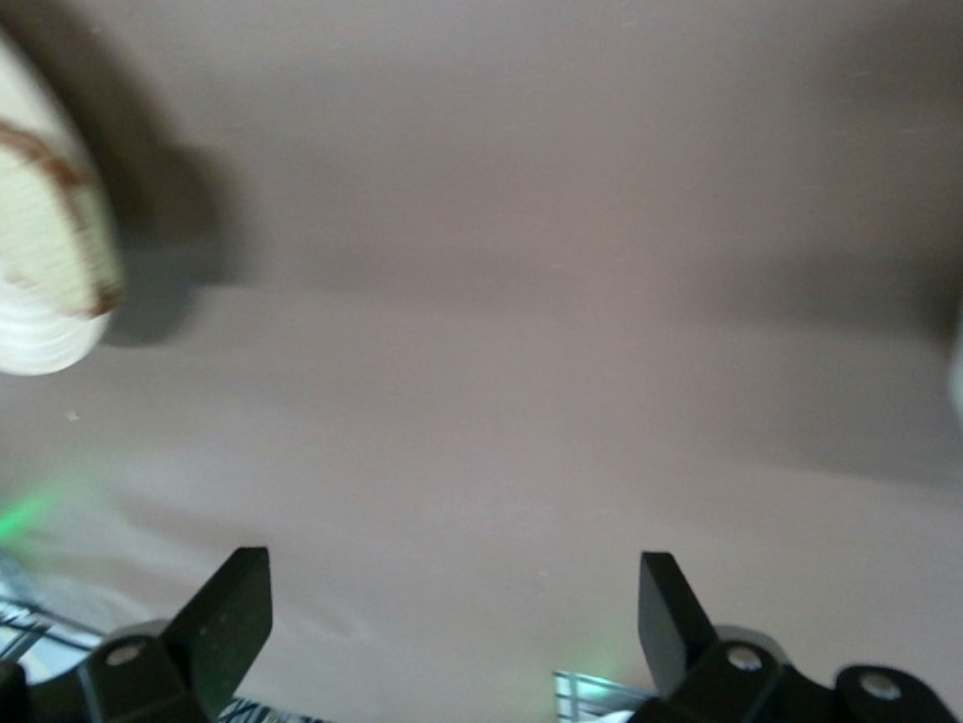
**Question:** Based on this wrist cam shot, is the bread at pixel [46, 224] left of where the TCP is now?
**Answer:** yes

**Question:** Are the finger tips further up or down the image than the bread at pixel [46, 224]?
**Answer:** down

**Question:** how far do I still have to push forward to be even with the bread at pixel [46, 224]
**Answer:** 0.253 m

